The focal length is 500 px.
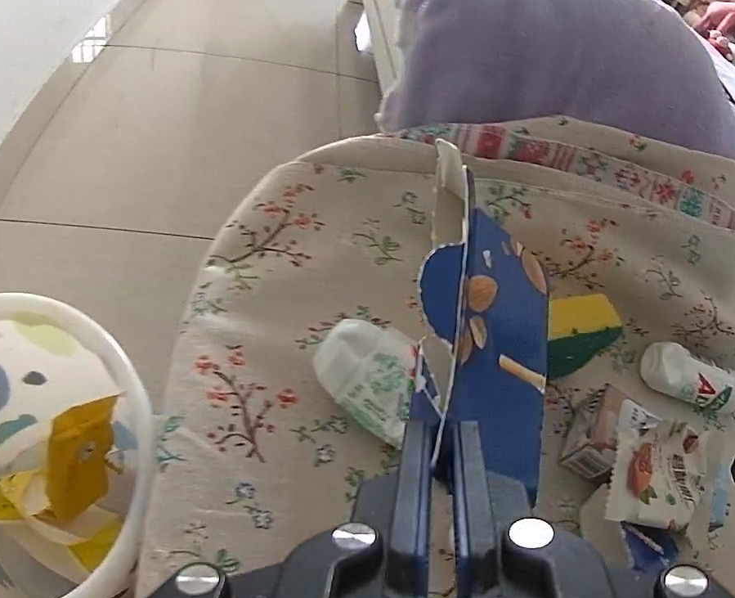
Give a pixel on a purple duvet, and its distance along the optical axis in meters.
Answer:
(543, 41), 0.267 meters

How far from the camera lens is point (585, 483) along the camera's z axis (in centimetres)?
26.8

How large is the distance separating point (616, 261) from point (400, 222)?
5.69 inches

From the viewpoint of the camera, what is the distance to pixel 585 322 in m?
0.263

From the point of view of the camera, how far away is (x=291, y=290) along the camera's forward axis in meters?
0.291

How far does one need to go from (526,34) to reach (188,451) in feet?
0.977

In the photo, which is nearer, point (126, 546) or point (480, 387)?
point (480, 387)

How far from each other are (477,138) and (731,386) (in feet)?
0.901

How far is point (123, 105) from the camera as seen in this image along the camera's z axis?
861 millimetres

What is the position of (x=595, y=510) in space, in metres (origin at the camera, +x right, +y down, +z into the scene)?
(0.129, 0.123, 0.252)

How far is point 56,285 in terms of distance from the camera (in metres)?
0.600

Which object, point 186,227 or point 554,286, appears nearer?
point 554,286

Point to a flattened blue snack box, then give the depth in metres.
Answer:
(490,320), 0.143 metres

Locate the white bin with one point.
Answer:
(11,460)

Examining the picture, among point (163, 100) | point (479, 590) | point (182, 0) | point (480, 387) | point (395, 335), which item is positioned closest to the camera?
point (479, 590)

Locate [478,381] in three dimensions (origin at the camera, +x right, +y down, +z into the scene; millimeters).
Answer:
(31, 23, 136)

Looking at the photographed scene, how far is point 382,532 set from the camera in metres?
0.081

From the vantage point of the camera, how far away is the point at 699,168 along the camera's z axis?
279 millimetres

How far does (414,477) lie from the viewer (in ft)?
0.315

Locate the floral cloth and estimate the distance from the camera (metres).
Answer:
[297,254], 0.305 metres

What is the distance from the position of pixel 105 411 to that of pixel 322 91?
97.0cm
